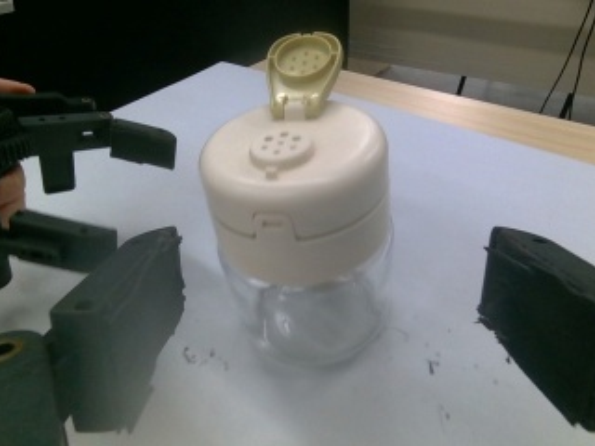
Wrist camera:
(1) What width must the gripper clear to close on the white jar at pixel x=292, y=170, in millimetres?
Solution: About 74 millimetres
